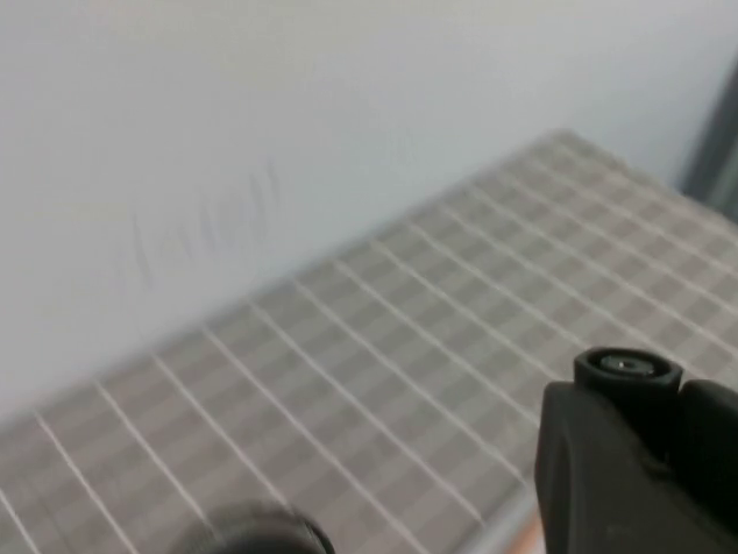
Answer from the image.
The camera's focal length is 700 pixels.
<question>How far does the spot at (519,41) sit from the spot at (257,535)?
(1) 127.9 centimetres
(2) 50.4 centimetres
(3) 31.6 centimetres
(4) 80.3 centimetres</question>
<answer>(2) 50.4 centimetres</answer>
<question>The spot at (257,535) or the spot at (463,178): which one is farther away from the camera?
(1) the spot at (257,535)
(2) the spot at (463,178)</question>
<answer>(2) the spot at (463,178)</answer>
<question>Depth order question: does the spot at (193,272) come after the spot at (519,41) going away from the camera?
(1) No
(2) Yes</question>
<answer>(1) No</answer>
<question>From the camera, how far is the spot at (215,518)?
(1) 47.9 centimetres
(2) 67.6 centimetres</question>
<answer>(1) 47.9 centimetres</answer>
